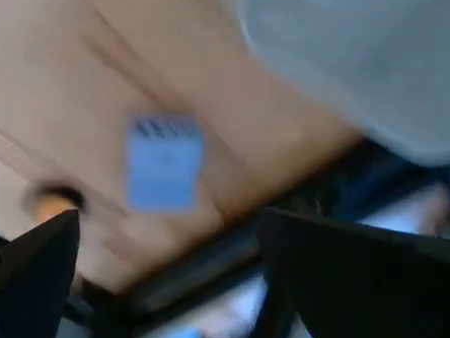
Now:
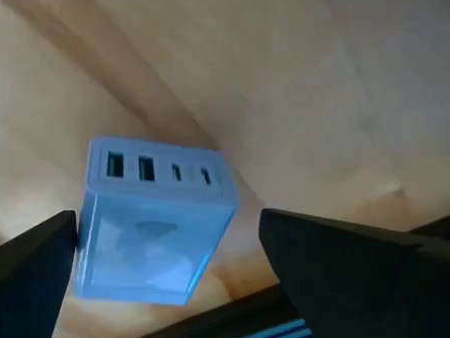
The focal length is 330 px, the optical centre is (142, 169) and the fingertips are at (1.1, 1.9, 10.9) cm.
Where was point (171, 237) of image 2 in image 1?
[170, 163]
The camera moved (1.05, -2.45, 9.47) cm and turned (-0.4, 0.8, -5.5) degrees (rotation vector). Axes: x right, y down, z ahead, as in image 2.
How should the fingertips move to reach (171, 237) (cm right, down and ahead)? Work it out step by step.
Match in image 1: (170, 163)
Lens distortion: small
Corrected for the turn = (170, 163) rotated by (0.4, -0.8, 5.5) degrees = (166, 163)
Shift in y = 163 - 237 = -74 px
Pixels from centre = 163 - 169 = -6 px
Depth = (focal length * move down - pixels from centre * move ahead) / shift = (330 * (-2.45) - (-6) * 9.47) / (-74) = (-808.5 - (-56.82)) / (-74) = -751.68 / (-74) = 10.2 cm
Right of the camera = (x - centre x) * depth / focal length = (171 - 142) * 10.2 / 330 = 0.9 cm
Down from the camera = (y - centre y) * depth / focal length = (237 - 169) * 10.2 / 330 = 2.1 cm
From the fingertips = (right, down, depth) - fingertips = (0.9, 2.1, 10.2) - (1.1, 1.9, 10.9) = (-0.2, 0.2, -0.7) cm
Between the fingers? yes
